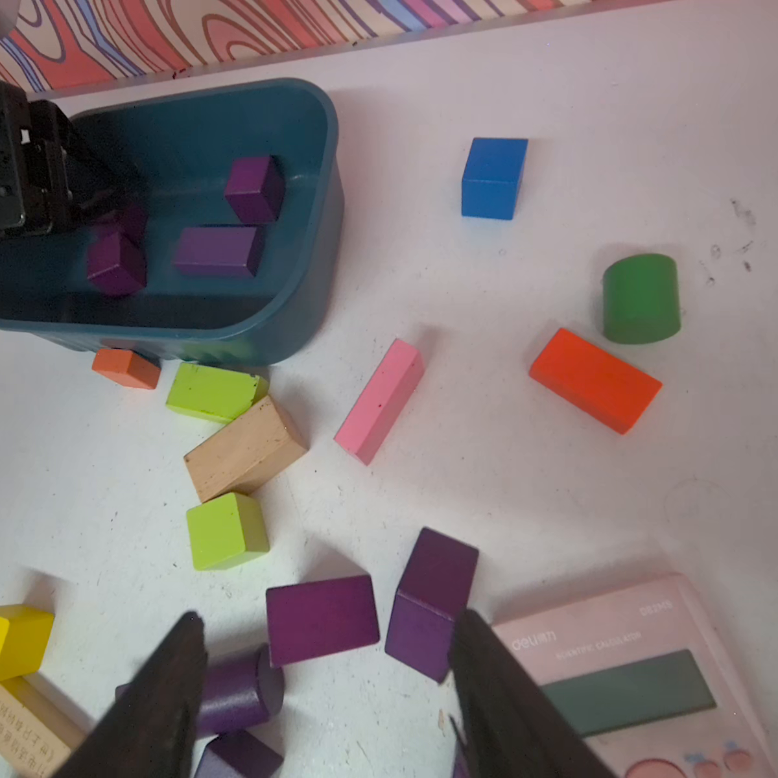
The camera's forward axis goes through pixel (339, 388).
What is the camera-relative position of the pink calculator, in millimeters, with the axes x right, y down, z forward?
119, 99, 172
